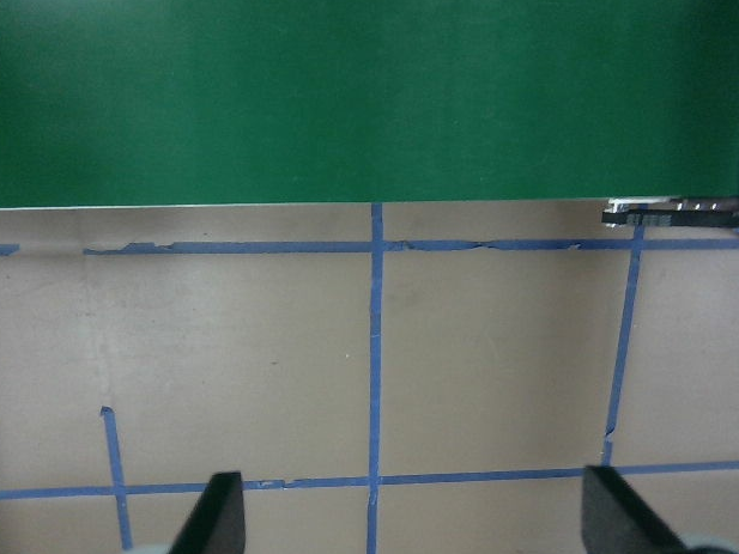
How far does the point at 627,275 lie from the point of view of this shot? Roughly is fine.
Answer: 512 millimetres
So how far away from us is the point at 529,400 in this picture? Roughly is fine.
Answer: 540 millimetres
From where this photo was taken, how far away is the point at 712,199? Roughly is fine.
Answer: 421 millimetres
How far away from the viewer does the point at 621,139 sit? Roughly is fine.
Answer: 405 millimetres
Depth reading at the point at 181,131? Roughly is fine.
Answer: 379 millimetres
Depth to the point at 676,244, please. Roughly is fine.
Answer: 507 millimetres
How far back from the lens is the point at 120,53? Roughly is fine.
Answer: 364 millimetres
How far is the point at 529,400 located from the point at 621,139? Roughly is fine.
Answer: 259 millimetres
